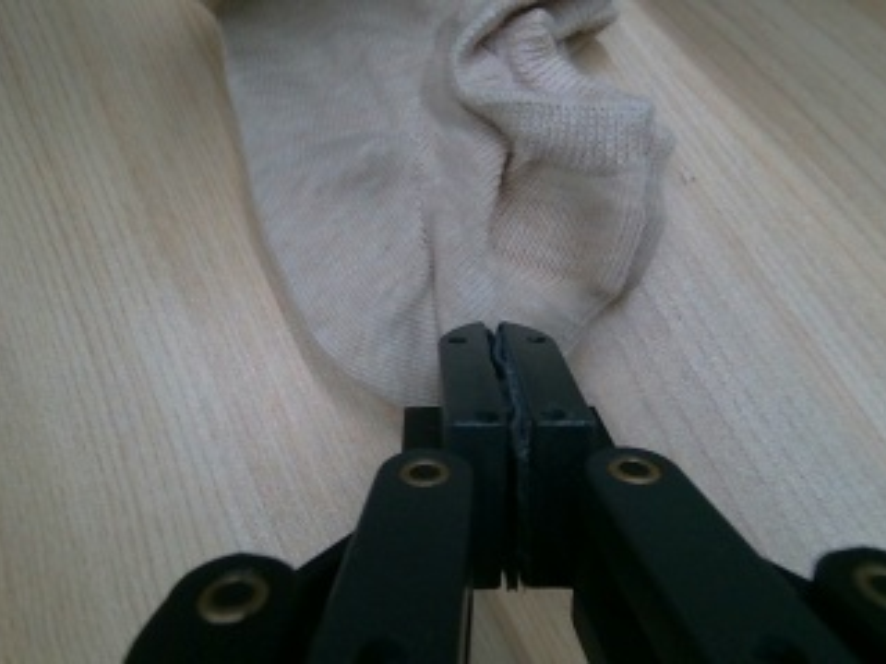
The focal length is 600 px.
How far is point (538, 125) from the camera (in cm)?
10.2
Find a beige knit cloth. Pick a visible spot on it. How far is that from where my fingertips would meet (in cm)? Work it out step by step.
Where the fingertips would meet: pixel (486, 366), depth: about 11.2 cm
Beige knit cloth: pixel (458, 164), depth: about 11.0 cm
Ahead = object depth - fingertip depth = 11.0 - 11.2 = -0.2 cm
Right of the fingertips: about -0.5 cm
Down from the fingertips: about -3.7 cm
Distance = sqrt(ahead^2 + right^2 + down^2) = sqrt((-0.2)^2 + (-0.5)^2 + (-3.7)^2) = 3.7 cm
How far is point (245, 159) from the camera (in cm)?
13.2
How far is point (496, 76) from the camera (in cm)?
11.7
